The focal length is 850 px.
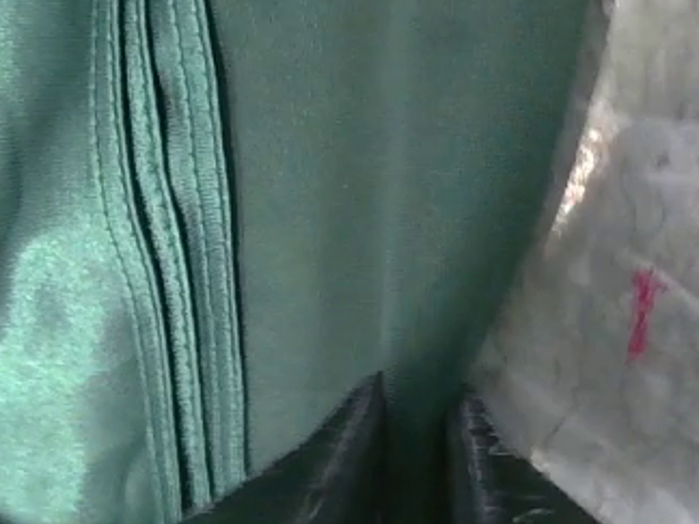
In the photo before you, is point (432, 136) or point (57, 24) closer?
point (432, 136)

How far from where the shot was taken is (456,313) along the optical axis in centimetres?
14.1

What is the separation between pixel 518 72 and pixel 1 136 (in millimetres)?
102

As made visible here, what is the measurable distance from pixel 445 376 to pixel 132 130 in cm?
7.3

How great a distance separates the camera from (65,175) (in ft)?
0.556

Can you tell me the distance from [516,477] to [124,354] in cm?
10.2

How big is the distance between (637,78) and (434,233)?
0.132 feet

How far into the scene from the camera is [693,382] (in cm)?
13.2

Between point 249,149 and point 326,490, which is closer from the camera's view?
point 326,490

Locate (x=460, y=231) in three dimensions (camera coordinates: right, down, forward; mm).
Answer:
(18, -5, 137)

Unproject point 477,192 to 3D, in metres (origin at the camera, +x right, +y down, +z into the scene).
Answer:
(0.021, -0.011, 0.134)

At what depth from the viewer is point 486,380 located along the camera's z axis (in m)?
0.148

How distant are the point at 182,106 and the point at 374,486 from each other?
7.8 cm

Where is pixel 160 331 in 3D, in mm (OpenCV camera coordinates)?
(-36, 14, 170)

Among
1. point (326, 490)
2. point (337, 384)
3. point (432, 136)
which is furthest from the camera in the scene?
point (337, 384)

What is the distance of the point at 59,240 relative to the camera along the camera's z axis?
0.565ft

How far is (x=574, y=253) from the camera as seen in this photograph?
136 mm

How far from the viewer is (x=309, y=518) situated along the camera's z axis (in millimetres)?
85

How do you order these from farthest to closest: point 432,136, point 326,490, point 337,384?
point 337,384, point 432,136, point 326,490

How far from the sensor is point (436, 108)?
0.444ft

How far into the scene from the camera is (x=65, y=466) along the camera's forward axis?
0.185 metres

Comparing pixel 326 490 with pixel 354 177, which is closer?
pixel 326 490
